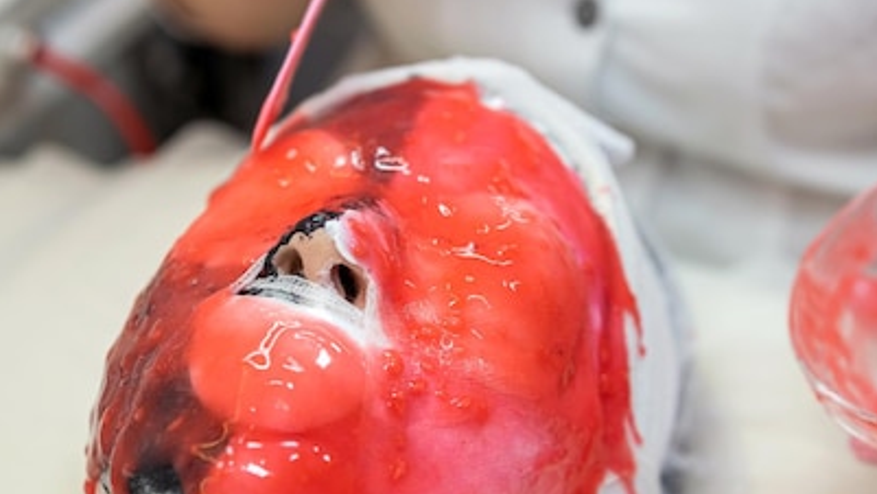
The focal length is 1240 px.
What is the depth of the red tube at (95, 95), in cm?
105.1
